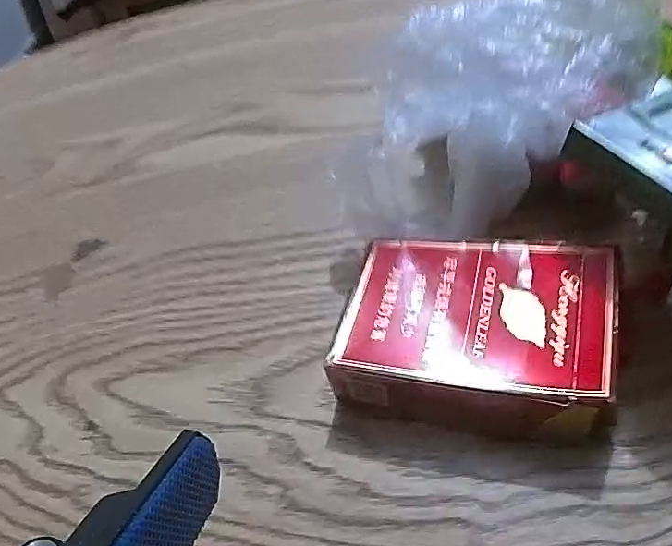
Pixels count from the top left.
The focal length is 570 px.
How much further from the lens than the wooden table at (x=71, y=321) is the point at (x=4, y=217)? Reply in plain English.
Depth difference is 62 mm.

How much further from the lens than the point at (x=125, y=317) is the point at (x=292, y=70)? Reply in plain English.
Depth difference is 101 mm.

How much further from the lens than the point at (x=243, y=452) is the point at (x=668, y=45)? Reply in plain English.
Depth difference is 33 mm.

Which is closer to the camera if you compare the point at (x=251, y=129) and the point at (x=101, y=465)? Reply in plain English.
The point at (x=101, y=465) is nearer the lens.

